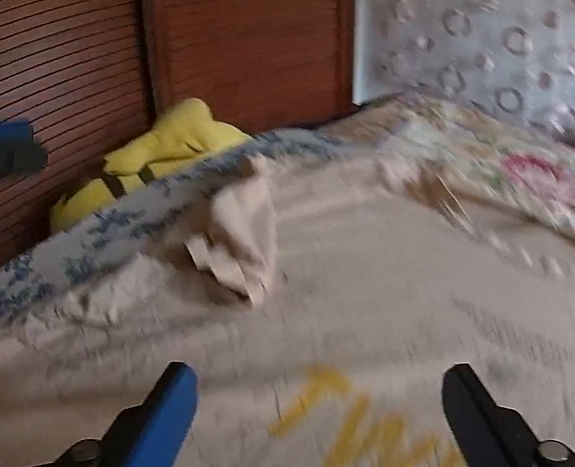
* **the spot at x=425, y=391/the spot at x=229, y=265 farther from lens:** spot at x=229, y=265
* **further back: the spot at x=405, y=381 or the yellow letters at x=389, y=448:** spot at x=405, y=381
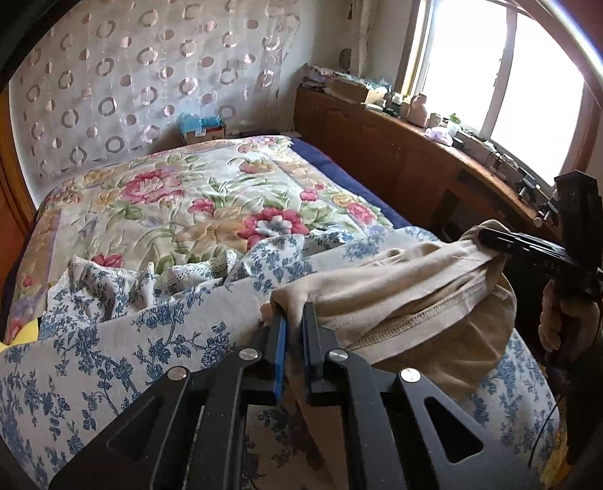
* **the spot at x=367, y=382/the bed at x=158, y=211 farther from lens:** bed at x=158, y=211
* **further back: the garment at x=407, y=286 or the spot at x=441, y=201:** spot at x=441, y=201
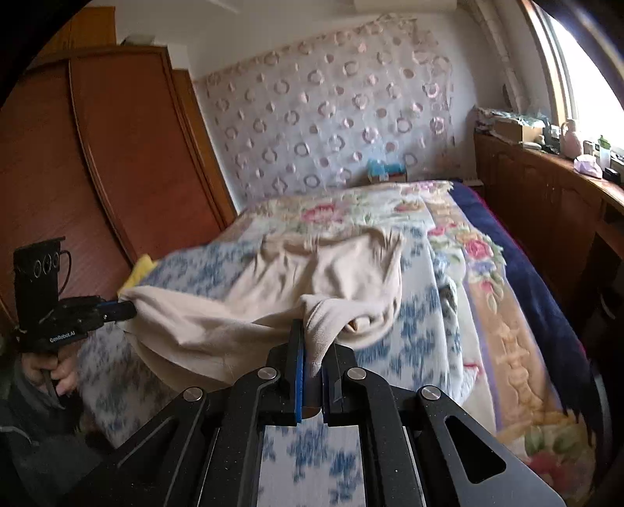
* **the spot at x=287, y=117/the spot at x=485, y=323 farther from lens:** spot at x=287, y=117
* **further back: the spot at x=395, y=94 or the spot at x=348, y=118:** spot at x=348, y=118
